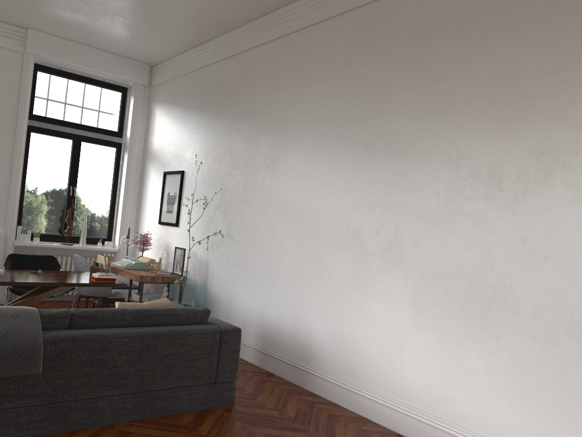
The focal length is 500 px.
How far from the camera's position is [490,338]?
11.4 feet

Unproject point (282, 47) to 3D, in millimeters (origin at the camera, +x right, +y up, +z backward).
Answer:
(-92, 2039, -5651)

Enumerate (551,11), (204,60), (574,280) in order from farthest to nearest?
(204,60), (551,11), (574,280)

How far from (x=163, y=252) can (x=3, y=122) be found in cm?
292

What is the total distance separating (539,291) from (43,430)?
10.9 ft

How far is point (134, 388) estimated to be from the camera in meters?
3.65

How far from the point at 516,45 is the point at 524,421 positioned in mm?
2519

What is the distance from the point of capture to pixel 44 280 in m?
4.94

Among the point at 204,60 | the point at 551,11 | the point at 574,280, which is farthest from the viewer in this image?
the point at 204,60

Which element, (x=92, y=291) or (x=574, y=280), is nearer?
(x=574, y=280)

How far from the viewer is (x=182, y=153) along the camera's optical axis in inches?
290

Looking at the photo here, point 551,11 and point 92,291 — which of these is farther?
point 92,291

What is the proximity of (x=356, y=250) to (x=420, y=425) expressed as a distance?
1.52 metres

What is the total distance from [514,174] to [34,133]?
7.03 metres

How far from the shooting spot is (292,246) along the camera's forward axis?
17.1 ft

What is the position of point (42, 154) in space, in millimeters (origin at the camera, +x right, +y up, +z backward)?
(-3848, 1162, -7816)

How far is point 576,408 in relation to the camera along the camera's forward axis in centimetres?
301

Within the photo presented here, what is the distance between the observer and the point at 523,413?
3248 mm

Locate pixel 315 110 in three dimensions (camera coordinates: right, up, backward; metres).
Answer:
(0.25, 1.21, -5.12)

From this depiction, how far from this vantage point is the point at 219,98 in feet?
21.9

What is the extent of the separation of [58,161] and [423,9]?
615 centimetres

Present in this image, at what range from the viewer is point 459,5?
3.89m

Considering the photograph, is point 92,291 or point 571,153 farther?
point 92,291
